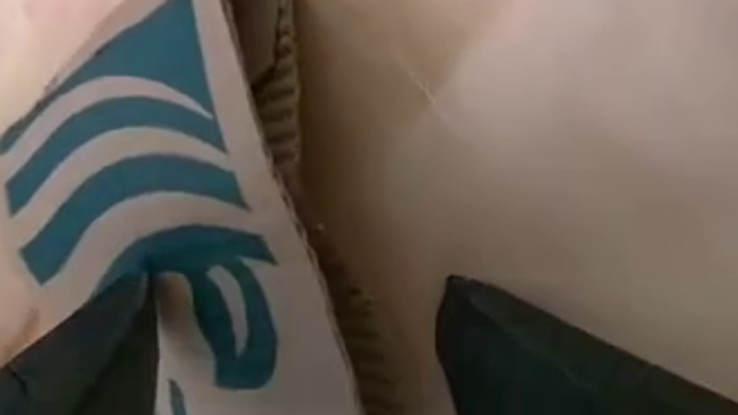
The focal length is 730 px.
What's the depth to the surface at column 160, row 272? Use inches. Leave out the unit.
4.3
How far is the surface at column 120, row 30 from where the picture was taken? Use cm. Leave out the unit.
10.4
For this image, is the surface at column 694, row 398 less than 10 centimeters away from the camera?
Yes.
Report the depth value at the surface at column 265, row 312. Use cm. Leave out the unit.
10.3
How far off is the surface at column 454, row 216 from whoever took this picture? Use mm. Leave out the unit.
105
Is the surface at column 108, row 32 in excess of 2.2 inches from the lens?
Yes.
